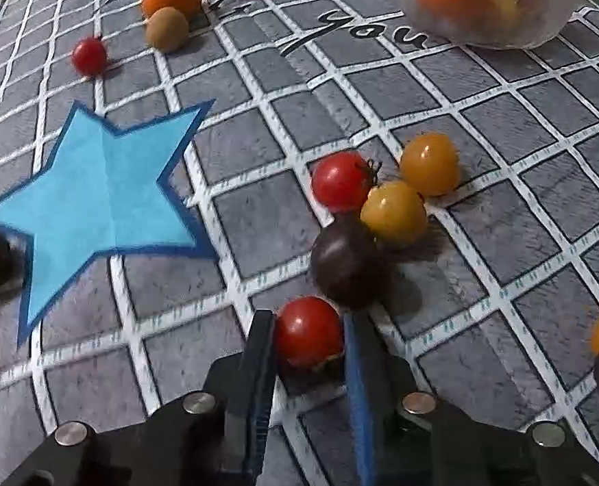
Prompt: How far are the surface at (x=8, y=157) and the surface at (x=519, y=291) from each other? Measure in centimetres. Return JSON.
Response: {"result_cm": 25.4}

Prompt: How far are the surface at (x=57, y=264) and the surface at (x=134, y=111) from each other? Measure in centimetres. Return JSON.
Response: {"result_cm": 8.8}

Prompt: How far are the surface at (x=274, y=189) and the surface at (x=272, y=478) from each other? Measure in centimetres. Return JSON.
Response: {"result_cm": 10.4}

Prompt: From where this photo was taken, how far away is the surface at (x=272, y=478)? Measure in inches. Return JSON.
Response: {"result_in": 4.3}

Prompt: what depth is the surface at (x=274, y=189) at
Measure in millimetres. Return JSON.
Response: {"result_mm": 162}

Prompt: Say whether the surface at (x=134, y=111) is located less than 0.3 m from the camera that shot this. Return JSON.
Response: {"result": true}

